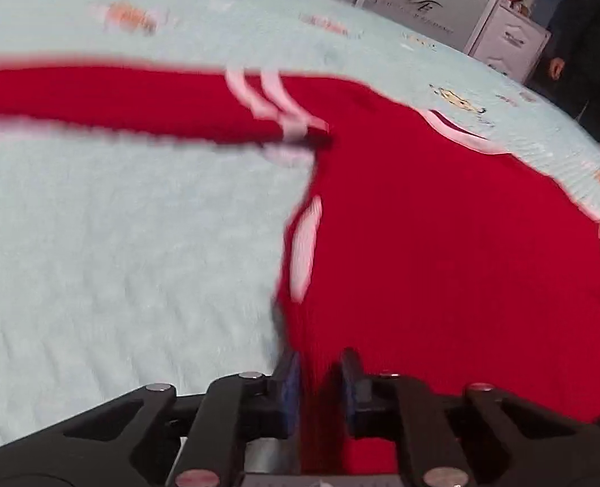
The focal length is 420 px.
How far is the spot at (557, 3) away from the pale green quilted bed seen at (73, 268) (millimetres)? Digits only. 3442
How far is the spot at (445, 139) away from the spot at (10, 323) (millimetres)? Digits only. 468
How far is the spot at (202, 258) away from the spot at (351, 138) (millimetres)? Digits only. 209
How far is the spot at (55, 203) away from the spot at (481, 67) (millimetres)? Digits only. 1466
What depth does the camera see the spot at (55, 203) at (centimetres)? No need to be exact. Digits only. 21
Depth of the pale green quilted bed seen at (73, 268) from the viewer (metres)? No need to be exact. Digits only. 0.18
